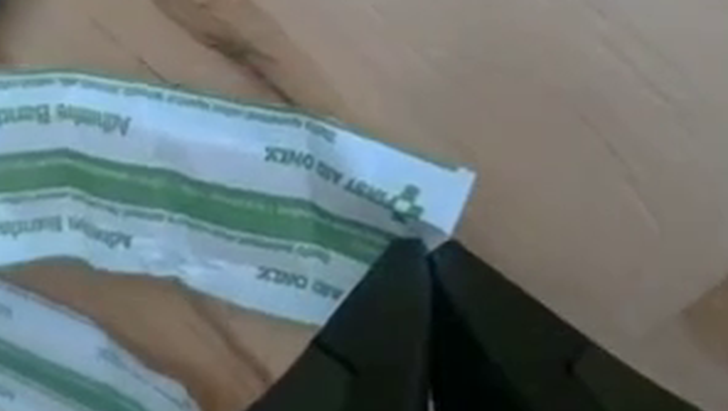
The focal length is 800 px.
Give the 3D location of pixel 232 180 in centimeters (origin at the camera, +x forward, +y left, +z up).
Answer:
(12.4, 2.1, 0.4)

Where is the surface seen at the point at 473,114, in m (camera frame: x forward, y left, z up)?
(0.103, -0.014, 0.012)

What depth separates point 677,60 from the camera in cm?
9.0

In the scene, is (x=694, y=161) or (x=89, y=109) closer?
(x=694, y=161)

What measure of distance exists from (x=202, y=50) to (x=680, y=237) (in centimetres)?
7.3

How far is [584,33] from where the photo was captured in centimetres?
9.3

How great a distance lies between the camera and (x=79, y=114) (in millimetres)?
136

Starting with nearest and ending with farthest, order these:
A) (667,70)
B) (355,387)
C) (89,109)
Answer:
(355,387), (667,70), (89,109)

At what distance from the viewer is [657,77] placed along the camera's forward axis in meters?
0.091

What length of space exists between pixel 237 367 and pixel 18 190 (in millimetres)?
55

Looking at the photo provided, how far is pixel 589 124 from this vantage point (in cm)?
9.6

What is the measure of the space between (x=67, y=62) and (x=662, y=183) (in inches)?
3.87

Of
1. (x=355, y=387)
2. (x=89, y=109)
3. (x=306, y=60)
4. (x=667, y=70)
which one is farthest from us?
(x=89, y=109)

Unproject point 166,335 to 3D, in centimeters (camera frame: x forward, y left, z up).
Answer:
(14.2, 3.5, -2.3)

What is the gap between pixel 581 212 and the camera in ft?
0.329

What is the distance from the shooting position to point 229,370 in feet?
0.451

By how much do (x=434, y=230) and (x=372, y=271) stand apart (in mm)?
18

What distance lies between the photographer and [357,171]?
4.41 inches

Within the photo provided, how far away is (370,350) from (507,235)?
3.8cm

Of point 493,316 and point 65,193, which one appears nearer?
point 493,316

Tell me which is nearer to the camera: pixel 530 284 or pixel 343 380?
pixel 343 380

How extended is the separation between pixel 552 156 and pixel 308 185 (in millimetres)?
36

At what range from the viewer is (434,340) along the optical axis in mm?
87
